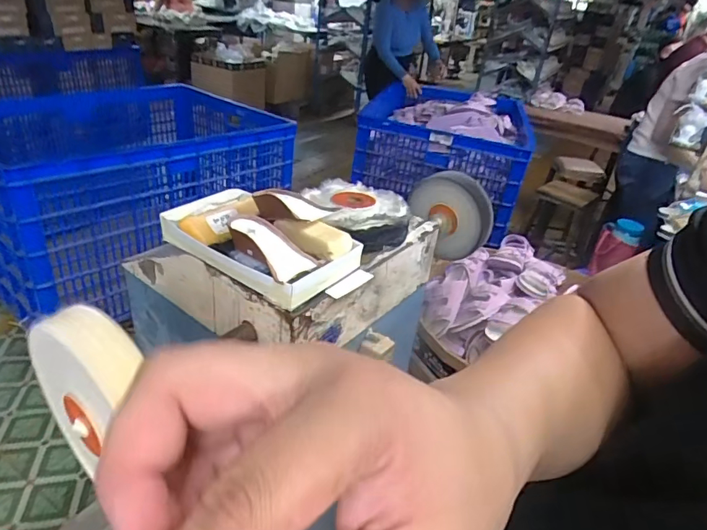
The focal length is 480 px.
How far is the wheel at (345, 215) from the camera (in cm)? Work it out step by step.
Edges: (301, 191), (407, 221)
Physical size ≈ 21.8 cm
Apparent size = √((407 − 301)² + (221 − 191)²) = 110 px
Distance from the camera = focal length × physical size / apparent size = 480 × 21.8 / 110 = 95.1 cm
